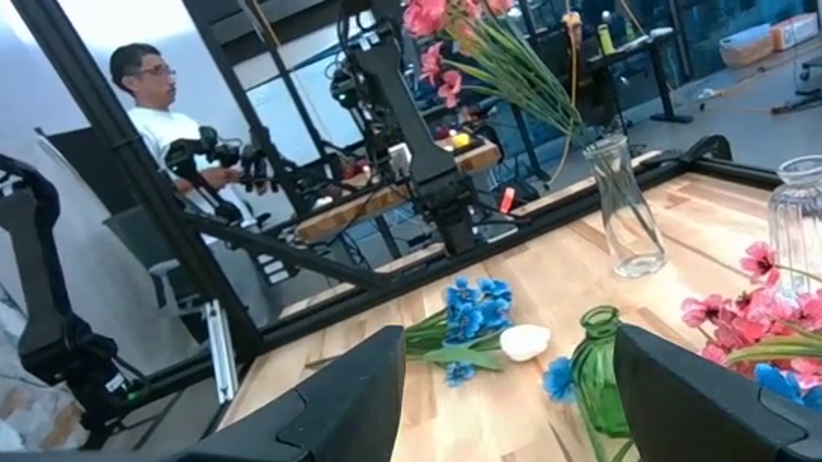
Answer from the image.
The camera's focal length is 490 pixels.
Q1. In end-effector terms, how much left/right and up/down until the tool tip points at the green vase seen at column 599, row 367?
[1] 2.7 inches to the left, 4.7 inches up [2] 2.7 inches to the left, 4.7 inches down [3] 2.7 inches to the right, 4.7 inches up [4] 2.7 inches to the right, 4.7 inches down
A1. [4]

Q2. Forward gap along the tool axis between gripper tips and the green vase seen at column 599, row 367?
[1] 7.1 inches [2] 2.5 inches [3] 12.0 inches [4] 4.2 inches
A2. [1]

